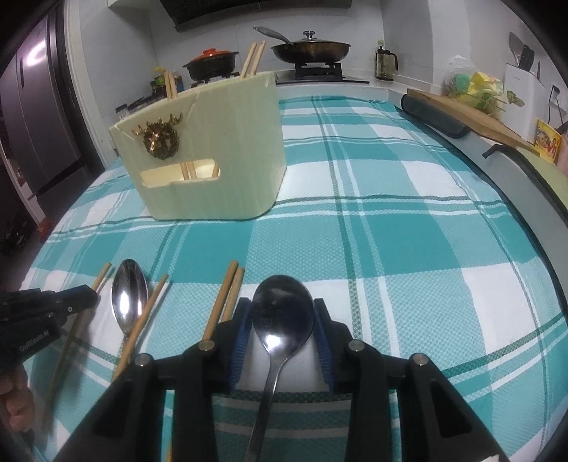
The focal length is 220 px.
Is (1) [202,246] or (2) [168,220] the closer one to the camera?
(1) [202,246]

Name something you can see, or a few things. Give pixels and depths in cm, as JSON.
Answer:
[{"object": "cream wooden holder", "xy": [209, 156], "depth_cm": 15.4}, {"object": "darker spoon", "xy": [282, 313], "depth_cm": 11.0}]

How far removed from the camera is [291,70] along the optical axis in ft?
2.82

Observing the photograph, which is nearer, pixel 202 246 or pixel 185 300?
pixel 185 300

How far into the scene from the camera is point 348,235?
0.17m

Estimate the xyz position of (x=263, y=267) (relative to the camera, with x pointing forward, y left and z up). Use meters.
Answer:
(0.161, 0.012, -0.016)

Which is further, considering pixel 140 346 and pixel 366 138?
pixel 366 138

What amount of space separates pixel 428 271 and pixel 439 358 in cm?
6.7

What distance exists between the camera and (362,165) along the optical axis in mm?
244

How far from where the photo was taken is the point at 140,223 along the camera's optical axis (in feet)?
0.74

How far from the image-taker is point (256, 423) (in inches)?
3.52

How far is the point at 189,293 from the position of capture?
15.3 cm

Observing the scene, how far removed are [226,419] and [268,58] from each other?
1292mm

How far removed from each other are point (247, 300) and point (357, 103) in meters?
0.62

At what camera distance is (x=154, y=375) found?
0.193 ft

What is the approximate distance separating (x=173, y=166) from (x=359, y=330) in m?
0.19

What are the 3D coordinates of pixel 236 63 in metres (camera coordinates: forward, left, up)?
(0.830, 0.228, 0.960)

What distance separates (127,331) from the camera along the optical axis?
0.13m
